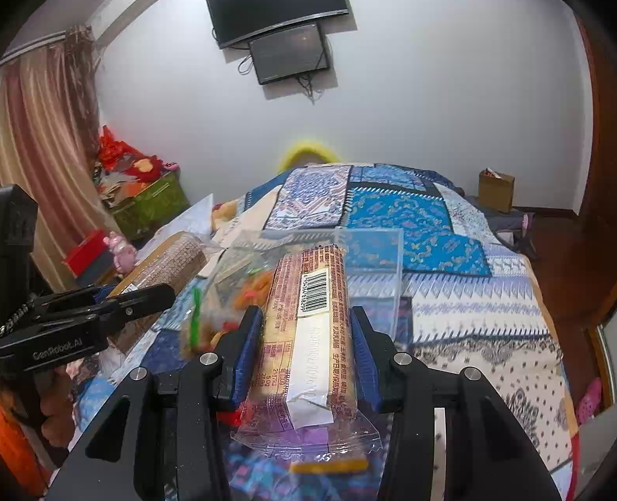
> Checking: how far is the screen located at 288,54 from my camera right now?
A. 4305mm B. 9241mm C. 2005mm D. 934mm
D
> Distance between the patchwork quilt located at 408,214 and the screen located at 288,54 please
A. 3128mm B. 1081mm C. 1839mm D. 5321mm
B
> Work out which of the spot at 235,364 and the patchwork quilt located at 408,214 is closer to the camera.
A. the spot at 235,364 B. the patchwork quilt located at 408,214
A
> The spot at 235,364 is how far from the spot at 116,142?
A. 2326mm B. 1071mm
A
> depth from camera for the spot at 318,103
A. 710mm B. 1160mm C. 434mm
B
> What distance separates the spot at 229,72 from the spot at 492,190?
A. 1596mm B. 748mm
A
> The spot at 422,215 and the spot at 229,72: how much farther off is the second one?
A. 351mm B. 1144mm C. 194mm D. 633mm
D
